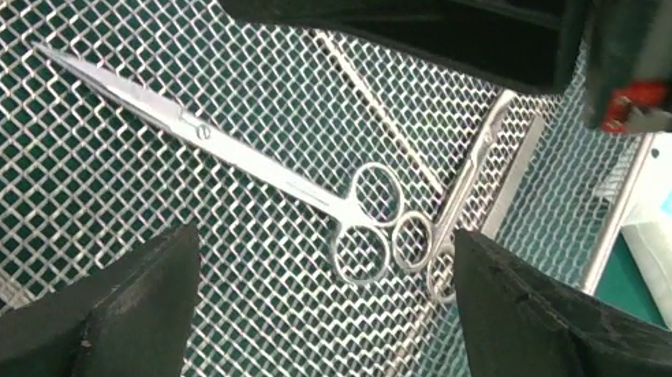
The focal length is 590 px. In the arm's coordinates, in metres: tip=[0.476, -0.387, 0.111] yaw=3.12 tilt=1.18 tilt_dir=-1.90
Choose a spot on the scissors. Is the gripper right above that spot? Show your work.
Scissors: pixel (155, 107)
Going straight down, the gripper lands at: (196, 255)
Gap right in the image ≈ -0.021 m
Gap up in the image ≈ 0.051 m
Image right, in the arm's axes = (cos(yaw), sin(yaw)) = (cos(3.12), sin(3.12)) = (-1.000, 0.022)
Image up, in the arm's axes = (-sin(yaw), cos(yaw)) = (-0.022, -1.000)
Move = gap right · image right + gap up · image up = -0.021 · (-1.000, 0.022) + 0.051 · (-0.022, -1.000) = (0.020, -0.051) m
Target = tip + move = (0.476, -0.387) + (0.020, -0.051) = (0.496, -0.438) m
Length of the move = √(0.020² + (-0.051)²) = 0.055 m
Lined up (within 0.02 m)? 0.055 ≥ 0.02, so no
